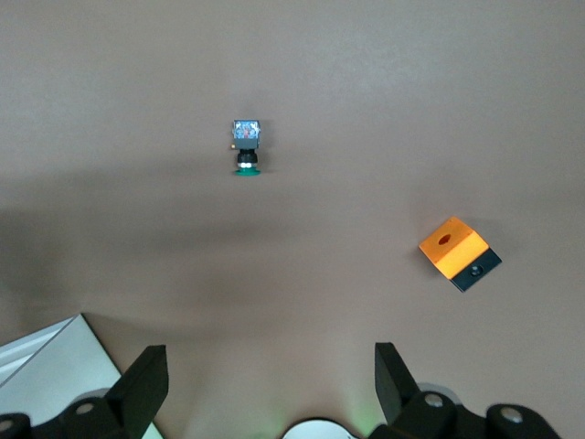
the surface at x=380, y=35-the surface at x=425, y=347 closer to camera - The surface at x=380, y=35.
the surface at x=380, y=60 camera range - 48cm.
distance the surface at x=425, y=347 to the surface at x=380, y=35 - 51cm.
